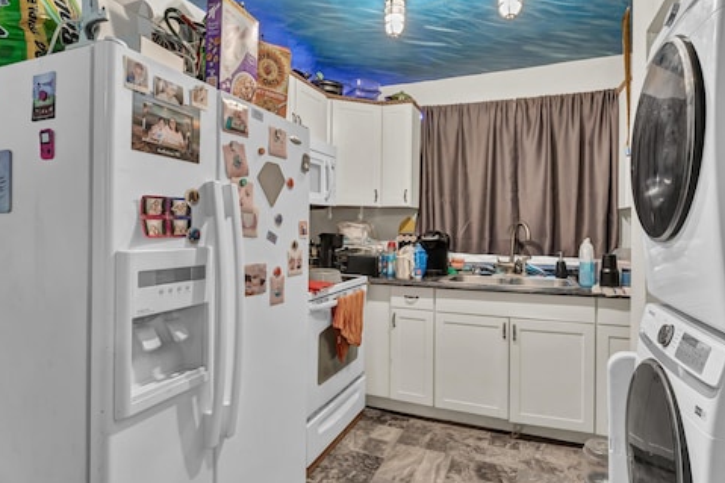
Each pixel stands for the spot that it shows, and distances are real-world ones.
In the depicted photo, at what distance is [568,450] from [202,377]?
89.6 inches

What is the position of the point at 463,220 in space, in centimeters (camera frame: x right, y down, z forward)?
(84, -18, 346)

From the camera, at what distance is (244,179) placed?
53.6 inches

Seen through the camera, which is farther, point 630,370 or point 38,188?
point 630,370

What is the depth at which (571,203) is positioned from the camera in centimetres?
311

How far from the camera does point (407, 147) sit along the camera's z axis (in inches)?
132

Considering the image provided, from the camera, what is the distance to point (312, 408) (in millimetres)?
2218

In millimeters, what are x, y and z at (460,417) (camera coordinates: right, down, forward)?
(653, 1160, 2808)

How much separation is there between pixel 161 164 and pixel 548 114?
9.67 ft

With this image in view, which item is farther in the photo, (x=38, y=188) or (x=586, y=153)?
(x=586, y=153)

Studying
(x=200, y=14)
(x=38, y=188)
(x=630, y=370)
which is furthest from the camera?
(x=200, y=14)

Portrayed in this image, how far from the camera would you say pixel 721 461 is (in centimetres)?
73

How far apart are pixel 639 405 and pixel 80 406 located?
139cm

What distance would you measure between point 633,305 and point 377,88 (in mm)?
2435

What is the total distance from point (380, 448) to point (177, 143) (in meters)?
2.11

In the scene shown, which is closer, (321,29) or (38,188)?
(38,188)

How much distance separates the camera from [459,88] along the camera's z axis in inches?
138

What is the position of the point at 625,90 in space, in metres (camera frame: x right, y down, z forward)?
(1.59, -0.91, 2.49)

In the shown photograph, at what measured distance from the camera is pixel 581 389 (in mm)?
2457

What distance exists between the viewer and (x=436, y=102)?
141 inches

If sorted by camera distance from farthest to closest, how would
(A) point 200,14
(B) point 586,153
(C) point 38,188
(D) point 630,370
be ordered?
(B) point 586,153 > (A) point 200,14 > (D) point 630,370 > (C) point 38,188

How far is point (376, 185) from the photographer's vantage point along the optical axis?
3405 millimetres

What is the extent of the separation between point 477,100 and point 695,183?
285 centimetres
